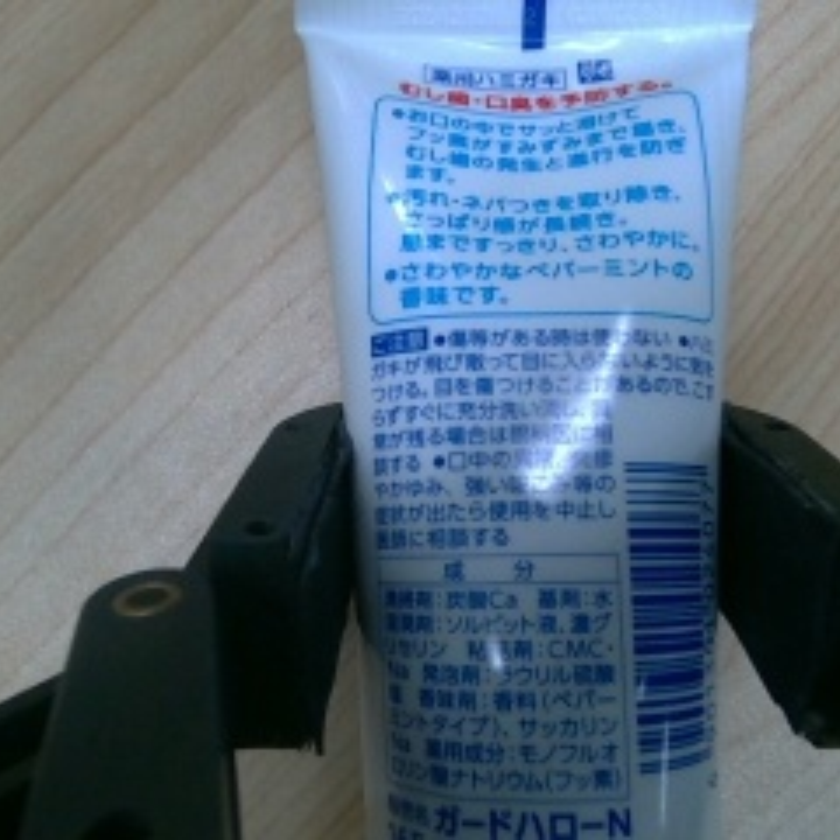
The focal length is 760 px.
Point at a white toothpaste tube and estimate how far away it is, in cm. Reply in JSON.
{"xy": [526, 120], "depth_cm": 9.3}
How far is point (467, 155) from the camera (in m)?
0.094
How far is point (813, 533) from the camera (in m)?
0.070
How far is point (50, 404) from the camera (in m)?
0.110
